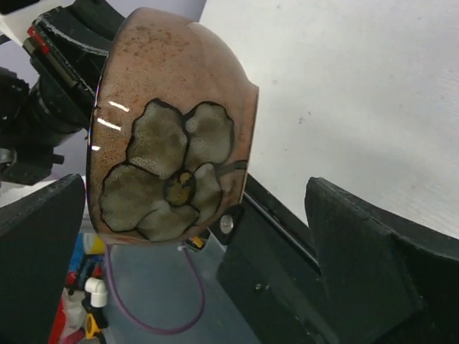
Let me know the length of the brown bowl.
10 cm
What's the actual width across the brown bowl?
7 cm
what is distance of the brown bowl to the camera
15 cm
